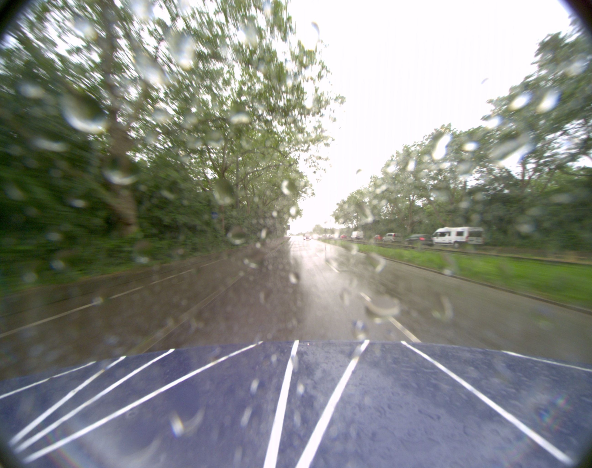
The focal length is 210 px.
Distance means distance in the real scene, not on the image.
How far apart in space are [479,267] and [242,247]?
2025 centimetres

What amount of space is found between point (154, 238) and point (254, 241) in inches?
815

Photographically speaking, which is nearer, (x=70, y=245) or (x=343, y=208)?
(x=70, y=245)

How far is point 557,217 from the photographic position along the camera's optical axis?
21822 millimetres

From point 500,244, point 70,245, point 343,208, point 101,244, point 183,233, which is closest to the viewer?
point 70,245

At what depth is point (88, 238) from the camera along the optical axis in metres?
7.97

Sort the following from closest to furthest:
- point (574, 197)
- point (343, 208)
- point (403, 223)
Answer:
point (574, 197) < point (403, 223) < point (343, 208)

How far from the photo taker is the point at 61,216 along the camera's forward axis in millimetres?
5741

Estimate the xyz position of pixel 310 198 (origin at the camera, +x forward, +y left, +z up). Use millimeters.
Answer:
(43594, -2865, 7900)

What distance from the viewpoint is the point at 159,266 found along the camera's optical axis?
30.2 feet

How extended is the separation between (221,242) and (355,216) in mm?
67194

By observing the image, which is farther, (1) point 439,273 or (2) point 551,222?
(2) point 551,222

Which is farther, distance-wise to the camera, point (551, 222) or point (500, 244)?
point (500, 244)

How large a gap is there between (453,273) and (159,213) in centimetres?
1232

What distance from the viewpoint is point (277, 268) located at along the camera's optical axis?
10.3 m

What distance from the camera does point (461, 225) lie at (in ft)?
98.6

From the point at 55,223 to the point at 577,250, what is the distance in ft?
113

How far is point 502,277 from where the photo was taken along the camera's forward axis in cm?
562

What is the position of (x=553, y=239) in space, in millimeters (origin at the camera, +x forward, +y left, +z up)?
(20008, -24708, -280)

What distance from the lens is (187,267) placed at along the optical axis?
9.62 meters

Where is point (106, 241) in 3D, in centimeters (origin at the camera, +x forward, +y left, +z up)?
(825, 758, -21)

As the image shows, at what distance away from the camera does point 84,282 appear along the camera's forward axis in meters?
6.60

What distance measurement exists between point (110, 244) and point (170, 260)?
3.03m
